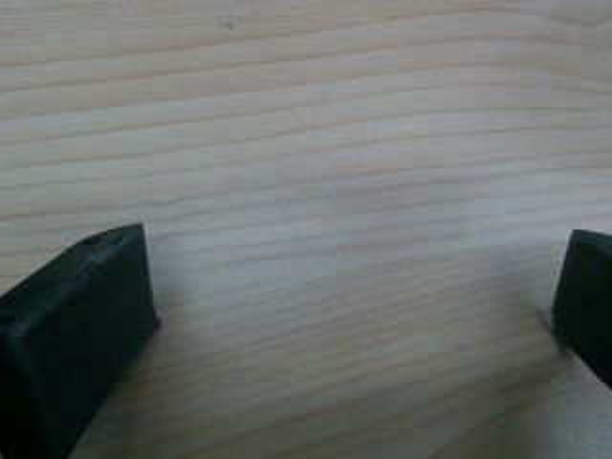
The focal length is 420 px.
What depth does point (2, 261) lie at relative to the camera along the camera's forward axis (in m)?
0.103

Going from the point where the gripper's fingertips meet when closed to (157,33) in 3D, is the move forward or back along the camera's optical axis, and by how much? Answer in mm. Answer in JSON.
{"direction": "forward", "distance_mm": 23}

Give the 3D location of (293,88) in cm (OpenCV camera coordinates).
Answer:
(-0.4, -4.3, 12.6)

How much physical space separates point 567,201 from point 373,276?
2.23 inches

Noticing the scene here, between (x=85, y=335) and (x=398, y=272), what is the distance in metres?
0.067

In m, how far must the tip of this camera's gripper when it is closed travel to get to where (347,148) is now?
0.030

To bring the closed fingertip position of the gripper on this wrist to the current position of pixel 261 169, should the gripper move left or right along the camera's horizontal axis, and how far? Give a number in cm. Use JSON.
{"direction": "left", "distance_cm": 2.4}

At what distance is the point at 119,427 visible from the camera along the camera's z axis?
87 millimetres

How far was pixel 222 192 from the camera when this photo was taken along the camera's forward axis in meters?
0.111

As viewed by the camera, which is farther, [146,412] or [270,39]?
[270,39]

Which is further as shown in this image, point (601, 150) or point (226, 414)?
point (601, 150)

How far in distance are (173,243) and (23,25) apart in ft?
0.325

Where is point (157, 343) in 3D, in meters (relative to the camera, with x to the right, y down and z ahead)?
(-0.033, 0.026, 0.094)

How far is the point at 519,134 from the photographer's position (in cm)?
11.7

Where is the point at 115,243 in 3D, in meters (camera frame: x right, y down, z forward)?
(-0.033, 0.003, 0.073)

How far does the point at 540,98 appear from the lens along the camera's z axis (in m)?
0.123

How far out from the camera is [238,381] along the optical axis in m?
0.091

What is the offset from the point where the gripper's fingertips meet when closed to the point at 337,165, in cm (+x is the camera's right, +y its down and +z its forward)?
(-0.3, -2.5, 0.1)

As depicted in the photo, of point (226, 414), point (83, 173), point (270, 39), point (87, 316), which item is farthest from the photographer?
point (270, 39)

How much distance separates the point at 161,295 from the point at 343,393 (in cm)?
4.8

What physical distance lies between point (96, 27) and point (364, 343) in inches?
5.18

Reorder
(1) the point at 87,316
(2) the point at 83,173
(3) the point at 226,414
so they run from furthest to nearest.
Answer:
(2) the point at 83,173 > (3) the point at 226,414 > (1) the point at 87,316

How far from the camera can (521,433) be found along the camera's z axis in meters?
0.085

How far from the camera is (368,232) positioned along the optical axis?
105 mm

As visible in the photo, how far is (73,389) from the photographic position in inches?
2.44

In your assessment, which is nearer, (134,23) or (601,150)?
(601,150)

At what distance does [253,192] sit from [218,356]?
4.2 centimetres
